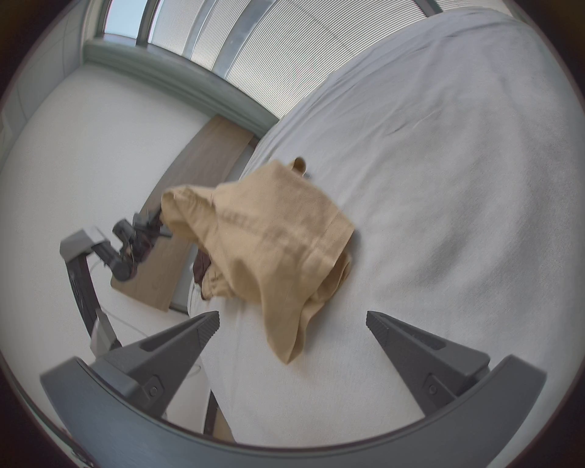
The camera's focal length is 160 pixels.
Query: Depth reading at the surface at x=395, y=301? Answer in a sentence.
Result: The z-distance from the camera to the surface at x=395, y=301 is 0.092 metres.
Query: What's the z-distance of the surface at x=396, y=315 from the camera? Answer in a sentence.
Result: From where the picture was taken, the surface at x=396, y=315 is about 0.087 metres away.
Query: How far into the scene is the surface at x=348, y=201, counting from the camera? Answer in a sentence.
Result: The z-distance from the camera to the surface at x=348, y=201 is 0.169 metres.
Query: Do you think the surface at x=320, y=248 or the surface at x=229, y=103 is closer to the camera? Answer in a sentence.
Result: Weighing the surface at x=320, y=248 against the surface at x=229, y=103 for camera distance, the nearer is the surface at x=320, y=248.
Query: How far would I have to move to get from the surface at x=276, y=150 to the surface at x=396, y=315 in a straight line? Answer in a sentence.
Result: A straight line from the surface at x=276, y=150 to the surface at x=396, y=315 would be 0.622 metres long.
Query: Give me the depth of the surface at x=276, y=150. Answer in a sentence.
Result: The camera depth at the surface at x=276, y=150 is 0.564 metres.
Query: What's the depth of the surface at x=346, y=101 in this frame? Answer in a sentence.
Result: Along the camera's viewing axis, the surface at x=346, y=101 is 0.288 metres out.
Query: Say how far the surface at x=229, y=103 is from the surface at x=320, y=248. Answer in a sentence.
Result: The segment joining the surface at x=229, y=103 and the surface at x=320, y=248 has a length of 1.452 metres.
